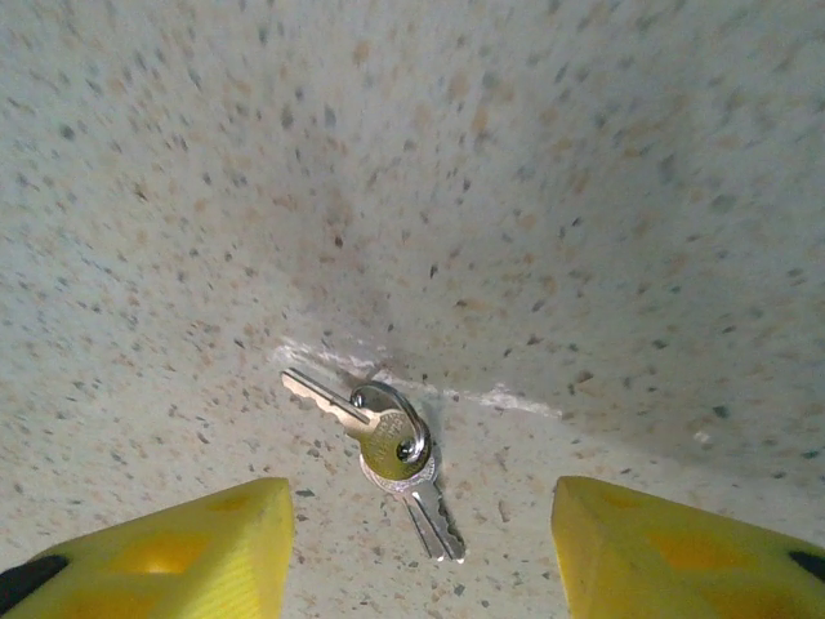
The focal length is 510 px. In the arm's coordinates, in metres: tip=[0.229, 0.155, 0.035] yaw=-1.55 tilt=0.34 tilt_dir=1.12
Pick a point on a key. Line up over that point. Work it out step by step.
Key: at (391, 445)
Going straight down, the gripper lands at: (455, 432)
Error right in the picture ≈ -0.014 m
Error up in the picture ≈ -0.003 m
Picture right, in the arm's axes = (cos(yaw), sin(yaw)) = (cos(-1.55), sin(-1.55)) = (0.021, -1.000)
Picture up, in the arm's axes = (-sin(yaw), cos(yaw)) = (1.000, 0.021)
Move = error right × picture right + error up × picture up = -0.014 × (0.021, -1.000) + (-0.003) × (1.000, 0.021) = (-0.003, 0.014) m
Goal = tip + move = (0.229, 0.155) + (-0.003, 0.014) = (0.226, 0.169) m
Length of the move = √((-0.003)² + 0.014²) = 0.014 m
Lined up before the move (within 0.02 m)? 0.014 < 0.02, so yes
